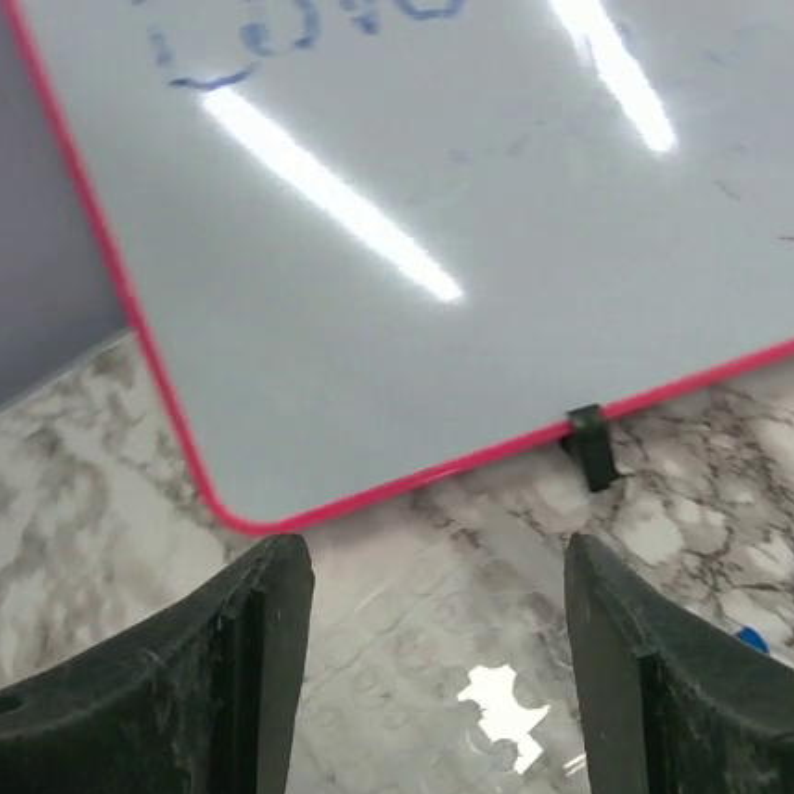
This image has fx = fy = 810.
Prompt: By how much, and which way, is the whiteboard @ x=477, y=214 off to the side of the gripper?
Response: right by 1.1 centimetres

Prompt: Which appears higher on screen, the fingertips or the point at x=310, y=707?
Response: the fingertips

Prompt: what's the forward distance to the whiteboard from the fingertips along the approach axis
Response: 18.8 centimetres

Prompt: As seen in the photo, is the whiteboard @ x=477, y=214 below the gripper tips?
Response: no

